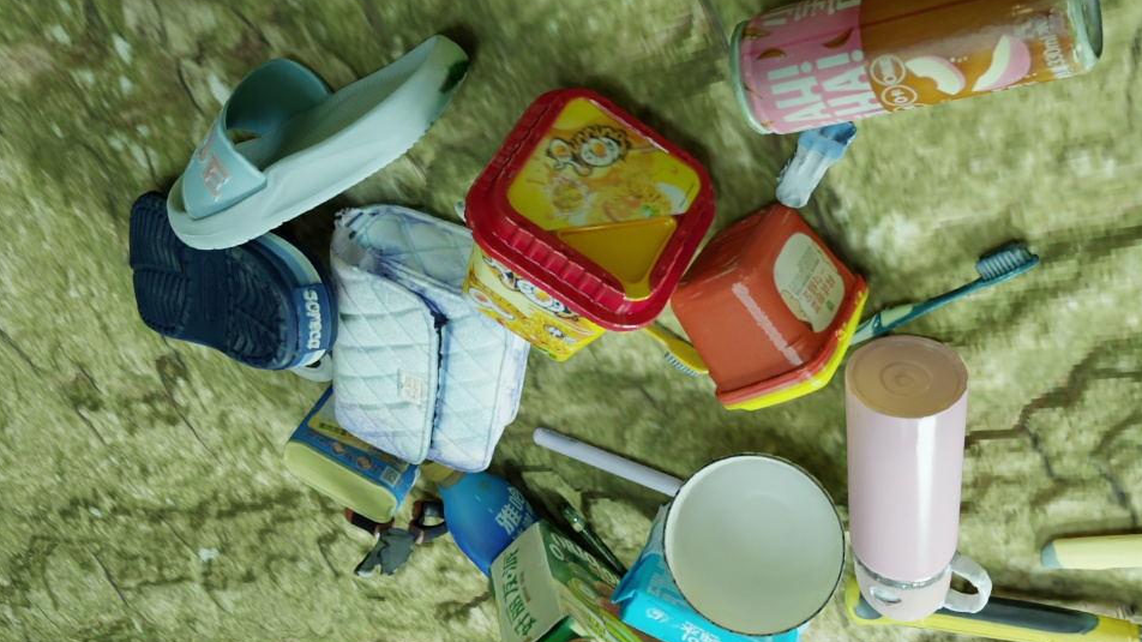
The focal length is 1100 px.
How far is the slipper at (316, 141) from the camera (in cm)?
64.0
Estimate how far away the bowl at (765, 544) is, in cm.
73.0
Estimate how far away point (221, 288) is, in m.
0.715
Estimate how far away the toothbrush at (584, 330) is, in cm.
69.4
